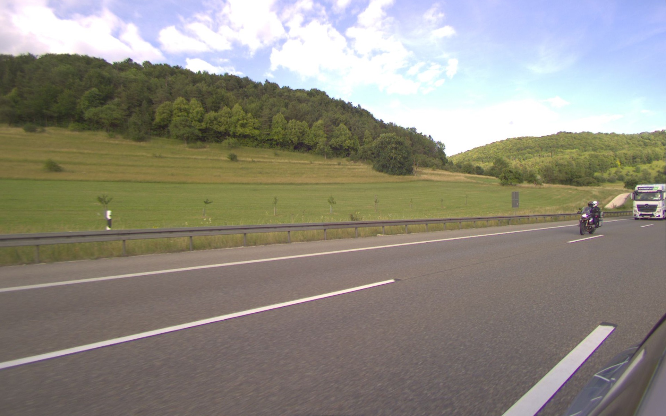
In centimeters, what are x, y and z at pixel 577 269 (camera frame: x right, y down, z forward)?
(573, 145, 795)

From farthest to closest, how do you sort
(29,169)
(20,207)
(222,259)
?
(29,169)
(20,207)
(222,259)

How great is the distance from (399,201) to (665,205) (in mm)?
44998

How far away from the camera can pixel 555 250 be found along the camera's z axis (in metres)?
11.3

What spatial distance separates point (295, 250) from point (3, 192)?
55.7 m

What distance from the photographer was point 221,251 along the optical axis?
10.7 meters

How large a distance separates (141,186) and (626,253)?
235ft

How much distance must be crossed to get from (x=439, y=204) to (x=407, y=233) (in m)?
61.8

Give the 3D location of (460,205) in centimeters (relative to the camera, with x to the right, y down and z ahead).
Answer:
(2879, 30, 7491)

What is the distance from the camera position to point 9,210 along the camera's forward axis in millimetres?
35173

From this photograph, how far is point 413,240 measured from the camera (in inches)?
563

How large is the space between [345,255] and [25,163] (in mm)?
95259

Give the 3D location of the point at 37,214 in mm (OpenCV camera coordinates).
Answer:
(-28920, 984, 34216)

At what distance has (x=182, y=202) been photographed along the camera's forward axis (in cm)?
5223

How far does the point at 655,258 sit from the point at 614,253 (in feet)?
3.26

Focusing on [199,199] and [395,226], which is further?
[199,199]

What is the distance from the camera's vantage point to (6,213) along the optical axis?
33.5 metres

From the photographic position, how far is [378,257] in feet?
31.8

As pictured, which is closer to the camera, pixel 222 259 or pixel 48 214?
pixel 222 259

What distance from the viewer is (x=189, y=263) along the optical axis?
28.1 feet

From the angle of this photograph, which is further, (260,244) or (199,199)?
(199,199)

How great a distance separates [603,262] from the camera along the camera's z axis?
9.00 metres

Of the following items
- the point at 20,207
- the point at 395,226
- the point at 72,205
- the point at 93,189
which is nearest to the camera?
the point at 395,226
